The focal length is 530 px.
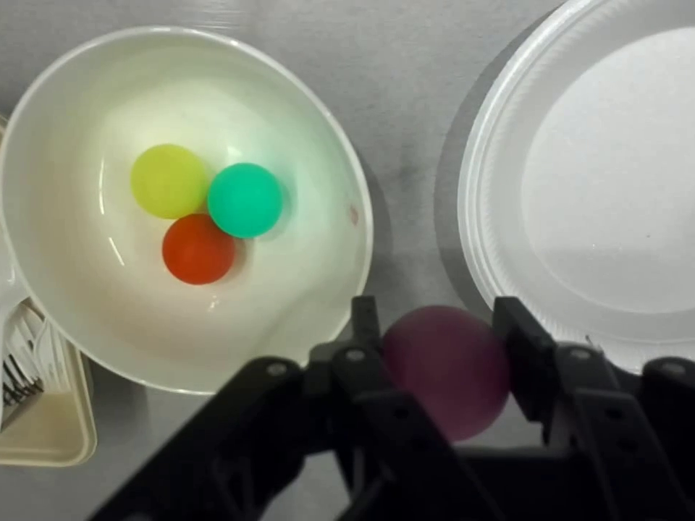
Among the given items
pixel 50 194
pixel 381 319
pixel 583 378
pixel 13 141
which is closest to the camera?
pixel 583 378

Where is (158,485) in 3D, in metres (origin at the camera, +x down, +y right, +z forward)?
(0.037, -0.031, 0.085)

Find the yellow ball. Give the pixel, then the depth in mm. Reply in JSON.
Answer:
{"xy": [167, 181], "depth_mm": 275}

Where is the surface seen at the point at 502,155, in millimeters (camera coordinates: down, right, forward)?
(-56, 82, 283)

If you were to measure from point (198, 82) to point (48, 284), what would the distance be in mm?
127

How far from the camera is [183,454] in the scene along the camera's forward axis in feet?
0.303

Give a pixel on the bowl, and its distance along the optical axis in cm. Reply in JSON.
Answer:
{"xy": [100, 297], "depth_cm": 28.4}

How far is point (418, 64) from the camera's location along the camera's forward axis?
11.11 inches

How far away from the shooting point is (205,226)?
0.283 m

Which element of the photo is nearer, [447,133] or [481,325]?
[481,325]

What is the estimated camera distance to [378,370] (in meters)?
0.120

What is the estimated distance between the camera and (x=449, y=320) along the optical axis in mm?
158

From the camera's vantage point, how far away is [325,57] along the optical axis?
0.284 m

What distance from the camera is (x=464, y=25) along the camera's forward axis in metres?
0.274

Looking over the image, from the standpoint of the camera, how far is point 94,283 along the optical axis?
0.284 metres

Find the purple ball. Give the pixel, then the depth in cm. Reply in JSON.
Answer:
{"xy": [445, 377], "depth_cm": 14.8}

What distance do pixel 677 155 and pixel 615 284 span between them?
3.03 inches

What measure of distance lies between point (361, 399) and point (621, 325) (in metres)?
0.264

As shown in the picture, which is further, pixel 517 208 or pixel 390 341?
pixel 517 208
